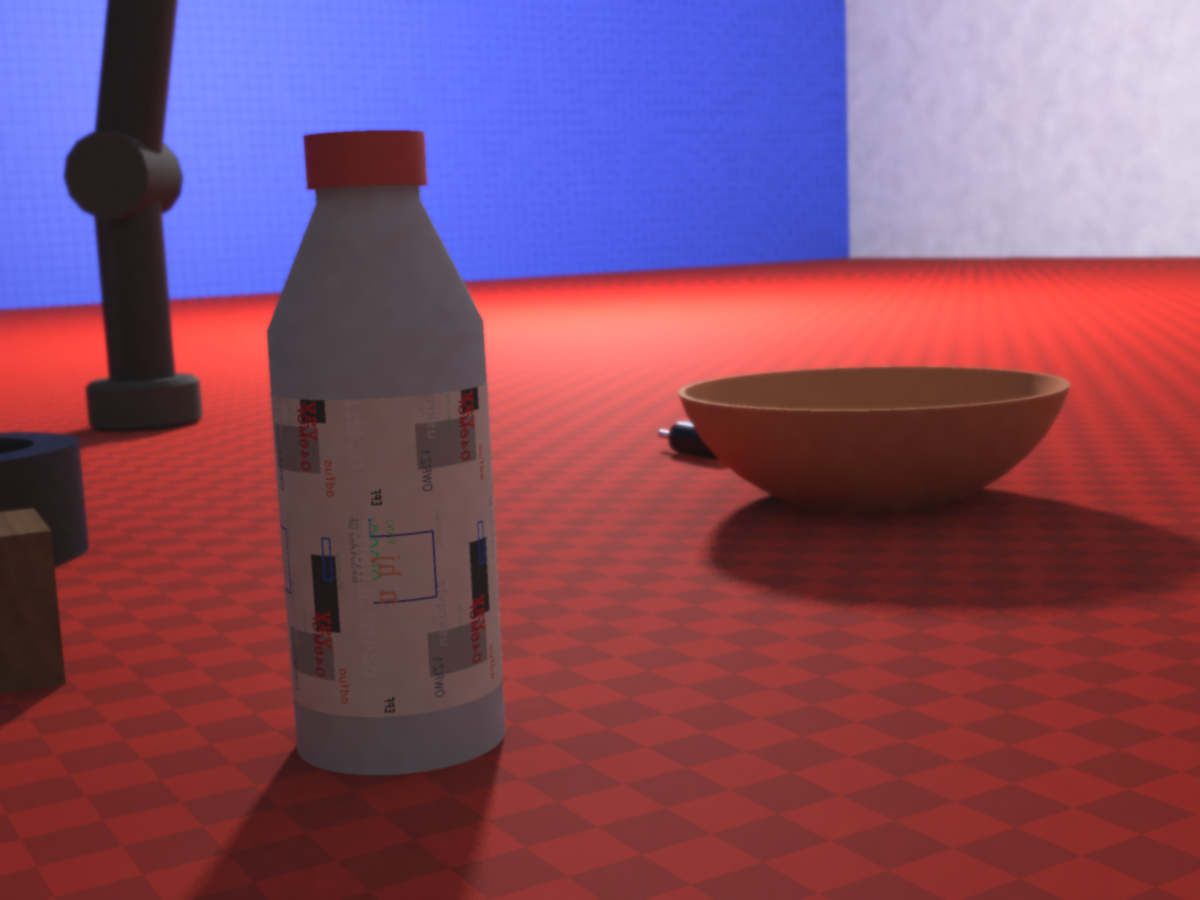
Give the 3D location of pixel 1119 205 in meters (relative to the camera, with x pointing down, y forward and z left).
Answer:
(-0.601, 3.670, -1.277)

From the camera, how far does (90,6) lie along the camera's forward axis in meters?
3.338

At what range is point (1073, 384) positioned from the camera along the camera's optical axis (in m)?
1.113

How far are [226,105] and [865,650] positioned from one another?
3324 mm

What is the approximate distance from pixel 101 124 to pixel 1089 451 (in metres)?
0.696

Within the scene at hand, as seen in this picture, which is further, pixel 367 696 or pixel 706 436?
pixel 706 436

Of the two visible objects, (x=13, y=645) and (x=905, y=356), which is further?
(x=905, y=356)

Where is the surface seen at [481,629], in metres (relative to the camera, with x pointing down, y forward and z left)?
(0.045, 0.378, 0.030)

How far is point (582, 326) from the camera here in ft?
6.457

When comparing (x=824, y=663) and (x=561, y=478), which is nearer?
(x=824, y=663)

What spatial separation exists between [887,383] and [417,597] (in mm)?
464

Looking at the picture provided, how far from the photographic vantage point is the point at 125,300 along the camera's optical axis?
1.059m

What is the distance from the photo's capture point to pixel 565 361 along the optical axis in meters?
1.472

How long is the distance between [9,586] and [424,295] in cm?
17.8

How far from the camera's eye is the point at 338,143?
0.359m

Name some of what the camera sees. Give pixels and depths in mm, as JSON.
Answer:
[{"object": "bowl", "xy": [874, 441], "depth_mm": 619}]

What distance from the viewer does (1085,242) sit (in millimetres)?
3772

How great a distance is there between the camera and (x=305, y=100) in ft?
11.862
